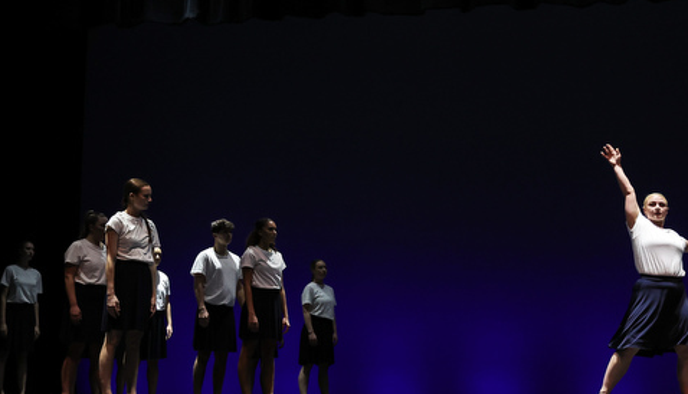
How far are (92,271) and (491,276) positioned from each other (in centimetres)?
369

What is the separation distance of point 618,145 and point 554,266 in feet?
3.98

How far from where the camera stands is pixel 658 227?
6.15m

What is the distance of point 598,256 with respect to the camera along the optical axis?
878cm

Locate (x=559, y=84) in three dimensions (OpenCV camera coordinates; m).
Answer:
(1.95, -1.03, 9.07)

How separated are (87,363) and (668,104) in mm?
5945

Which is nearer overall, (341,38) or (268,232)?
(268,232)

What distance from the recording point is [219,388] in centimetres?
722

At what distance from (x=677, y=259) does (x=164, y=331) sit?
12.9ft

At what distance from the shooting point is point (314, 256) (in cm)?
923

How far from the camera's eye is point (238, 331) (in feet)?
24.9

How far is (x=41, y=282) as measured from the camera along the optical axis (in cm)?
823

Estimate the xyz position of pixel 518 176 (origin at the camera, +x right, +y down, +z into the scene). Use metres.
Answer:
(1.57, -0.19, 9.00)

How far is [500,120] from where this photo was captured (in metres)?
9.12

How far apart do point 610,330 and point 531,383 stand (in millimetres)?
819

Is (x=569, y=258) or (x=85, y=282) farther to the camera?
(x=569, y=258)

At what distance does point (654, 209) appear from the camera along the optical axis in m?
6.18

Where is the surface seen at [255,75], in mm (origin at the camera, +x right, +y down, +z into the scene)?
(-861, -1183, 9584)

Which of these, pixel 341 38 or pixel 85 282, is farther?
pixel 341 38

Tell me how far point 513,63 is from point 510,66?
0.04 meters

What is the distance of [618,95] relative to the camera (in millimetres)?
8957
